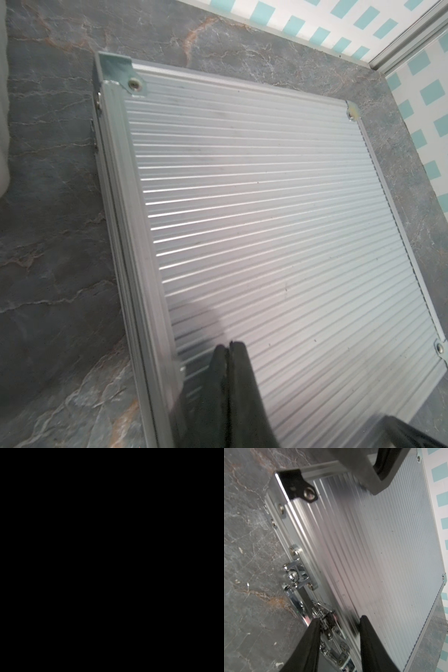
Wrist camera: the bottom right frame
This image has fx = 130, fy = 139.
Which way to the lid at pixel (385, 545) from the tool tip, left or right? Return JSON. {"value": "right"}
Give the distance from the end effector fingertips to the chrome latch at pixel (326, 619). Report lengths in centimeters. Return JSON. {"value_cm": 1}
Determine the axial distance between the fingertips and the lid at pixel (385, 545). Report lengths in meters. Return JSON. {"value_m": 0.05}
